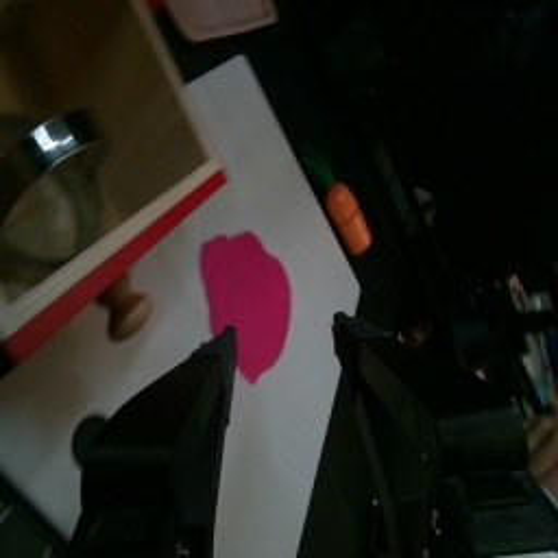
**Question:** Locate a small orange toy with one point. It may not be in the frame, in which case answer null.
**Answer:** (x=343, y=214)

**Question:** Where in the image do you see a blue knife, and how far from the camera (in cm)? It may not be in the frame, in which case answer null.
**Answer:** null

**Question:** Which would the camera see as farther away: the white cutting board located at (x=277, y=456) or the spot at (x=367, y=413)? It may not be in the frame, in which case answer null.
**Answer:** The white cutting board located at (x=277, y=456)

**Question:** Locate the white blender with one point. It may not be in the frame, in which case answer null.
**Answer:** null

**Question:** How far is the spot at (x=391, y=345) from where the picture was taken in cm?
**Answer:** 10.9 cm

